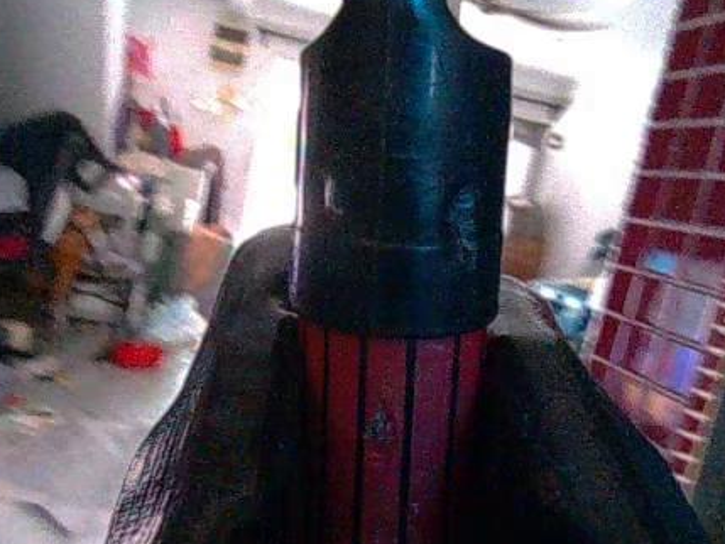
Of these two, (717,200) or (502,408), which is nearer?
(502,408)

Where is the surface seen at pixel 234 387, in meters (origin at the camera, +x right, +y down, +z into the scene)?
(-0.012, 0.011, 0.066)

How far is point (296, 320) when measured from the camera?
0.073m

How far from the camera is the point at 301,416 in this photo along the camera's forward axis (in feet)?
0.226

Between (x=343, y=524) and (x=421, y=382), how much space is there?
1.8cm

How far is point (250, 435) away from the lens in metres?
0.061

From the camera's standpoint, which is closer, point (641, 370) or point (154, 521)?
point (154, 521)

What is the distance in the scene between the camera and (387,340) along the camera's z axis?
0.220 feet

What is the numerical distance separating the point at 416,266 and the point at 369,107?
0.016m

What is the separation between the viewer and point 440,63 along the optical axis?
0.064 meters

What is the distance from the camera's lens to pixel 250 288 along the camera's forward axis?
0.081 metres

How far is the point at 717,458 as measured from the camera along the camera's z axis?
2.045 ft

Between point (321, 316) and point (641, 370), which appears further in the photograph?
point (641, 370)

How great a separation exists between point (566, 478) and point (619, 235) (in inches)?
30.58

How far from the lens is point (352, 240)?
2.62 inches

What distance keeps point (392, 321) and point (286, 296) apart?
0.016 metres

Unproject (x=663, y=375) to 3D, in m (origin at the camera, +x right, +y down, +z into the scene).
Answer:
(0.287, 0.100, 0.671)

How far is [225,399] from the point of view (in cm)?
6.4

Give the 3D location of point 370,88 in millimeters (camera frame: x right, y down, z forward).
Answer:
(1, -17, 64)

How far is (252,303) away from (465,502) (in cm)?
3.2

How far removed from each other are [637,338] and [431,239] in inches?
28.05
